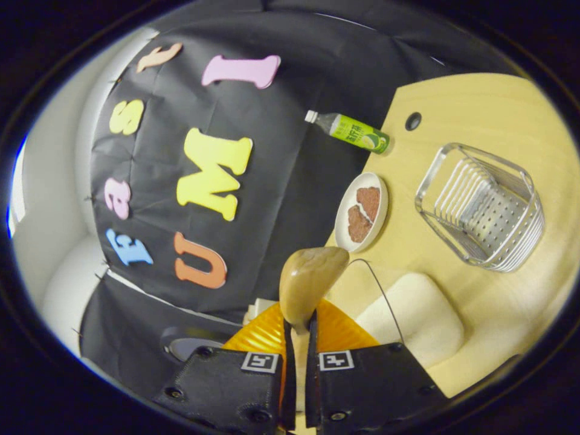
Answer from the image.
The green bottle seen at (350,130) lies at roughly 0.368 m from the camera.
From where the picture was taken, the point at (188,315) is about 0.915 m away.
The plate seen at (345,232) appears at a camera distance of 0.485 m.
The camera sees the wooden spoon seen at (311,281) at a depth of 0.086 m.
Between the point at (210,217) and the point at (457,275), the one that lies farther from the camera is the point at (210,217).
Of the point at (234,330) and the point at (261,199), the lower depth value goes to the point at (261,199).
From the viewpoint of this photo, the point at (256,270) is 0.839 m away.
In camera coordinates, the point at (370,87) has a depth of 0.490 m.
